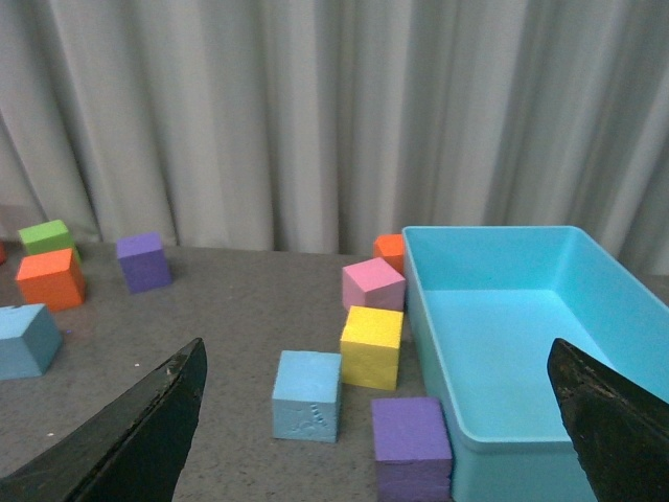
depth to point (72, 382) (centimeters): 46.2
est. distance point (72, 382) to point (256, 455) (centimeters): 23.8
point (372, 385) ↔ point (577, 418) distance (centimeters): 37.9
